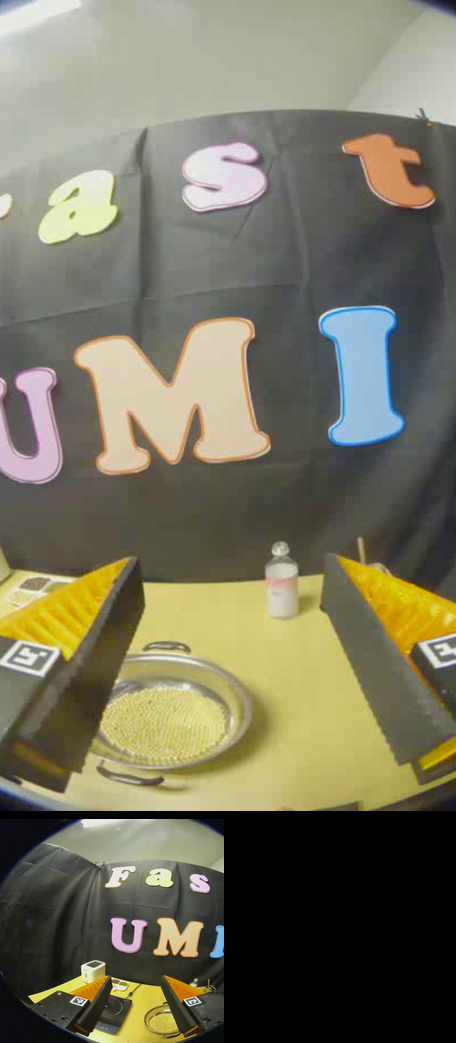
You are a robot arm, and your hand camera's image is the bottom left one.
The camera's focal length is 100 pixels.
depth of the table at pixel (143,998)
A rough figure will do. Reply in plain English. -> The depth is 0.51 meters.
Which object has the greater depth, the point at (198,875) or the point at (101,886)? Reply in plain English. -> The point at (101,886) is further.
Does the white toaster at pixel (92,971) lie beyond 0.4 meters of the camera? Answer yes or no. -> yes
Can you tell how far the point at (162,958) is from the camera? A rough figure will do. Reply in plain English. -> Maybe 0.63 meters.
